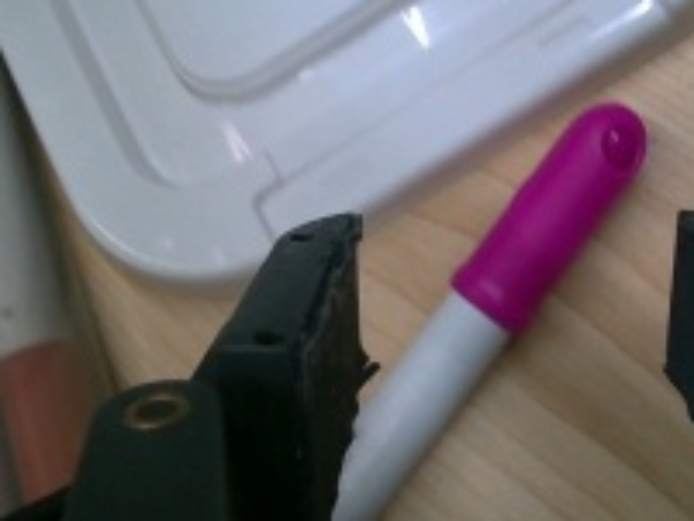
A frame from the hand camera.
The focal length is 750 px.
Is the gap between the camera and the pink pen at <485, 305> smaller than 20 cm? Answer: yes
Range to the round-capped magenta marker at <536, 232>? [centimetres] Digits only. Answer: 14
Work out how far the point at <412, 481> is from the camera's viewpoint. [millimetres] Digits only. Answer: 152
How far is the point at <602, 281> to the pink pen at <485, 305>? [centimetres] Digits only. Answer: 3
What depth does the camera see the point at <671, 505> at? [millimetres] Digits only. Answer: 134
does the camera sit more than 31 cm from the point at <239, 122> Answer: no
